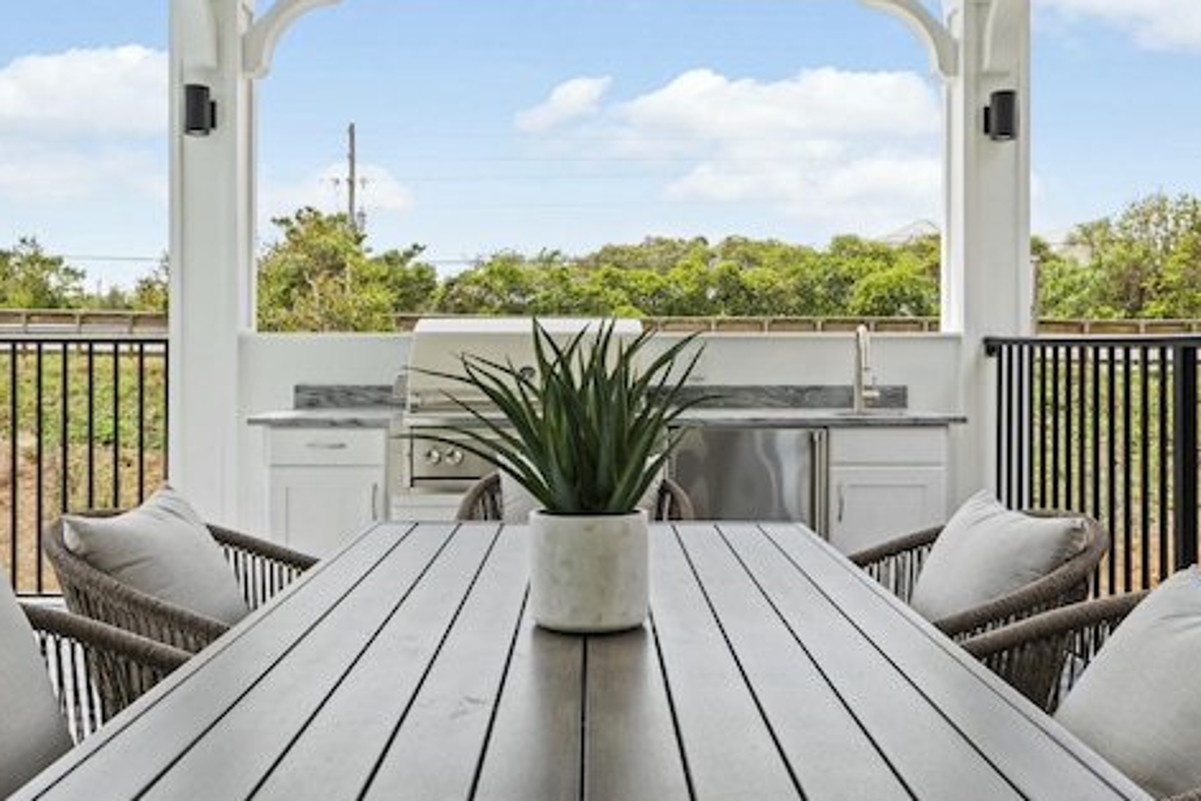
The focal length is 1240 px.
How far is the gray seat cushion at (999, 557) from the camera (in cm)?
218.0
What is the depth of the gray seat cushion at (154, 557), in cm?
217.2
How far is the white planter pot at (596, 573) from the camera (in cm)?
163.2
